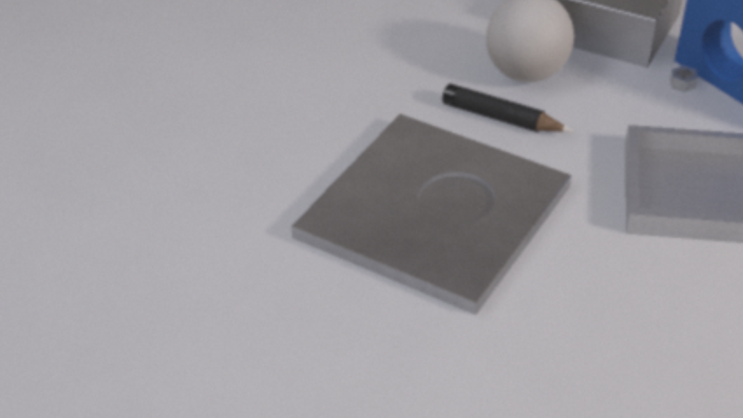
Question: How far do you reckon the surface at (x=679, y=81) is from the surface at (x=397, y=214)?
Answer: 22 centimetres.

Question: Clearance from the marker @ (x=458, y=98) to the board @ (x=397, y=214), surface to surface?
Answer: 3 centimetres.

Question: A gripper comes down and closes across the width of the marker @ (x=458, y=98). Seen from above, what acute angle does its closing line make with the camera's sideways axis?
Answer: 60°.

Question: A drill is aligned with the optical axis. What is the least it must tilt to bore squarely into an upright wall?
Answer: 42°.

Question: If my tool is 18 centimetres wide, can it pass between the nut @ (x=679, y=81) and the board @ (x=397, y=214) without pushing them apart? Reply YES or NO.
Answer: NO.

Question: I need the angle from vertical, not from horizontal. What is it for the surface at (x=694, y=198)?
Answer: 90°.

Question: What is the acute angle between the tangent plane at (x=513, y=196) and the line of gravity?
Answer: 90°.

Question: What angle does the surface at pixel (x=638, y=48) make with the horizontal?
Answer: 90°.

